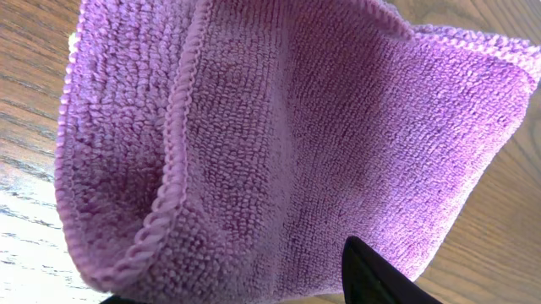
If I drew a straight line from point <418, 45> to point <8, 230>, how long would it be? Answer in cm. around 21.5 cm
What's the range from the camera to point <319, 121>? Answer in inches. around 5.4 in
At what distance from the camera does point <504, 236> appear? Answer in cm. around 30.4 cm
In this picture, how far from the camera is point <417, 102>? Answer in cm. around 13.7 cm
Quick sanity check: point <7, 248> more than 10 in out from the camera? no
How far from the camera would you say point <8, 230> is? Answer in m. around 0.128 m
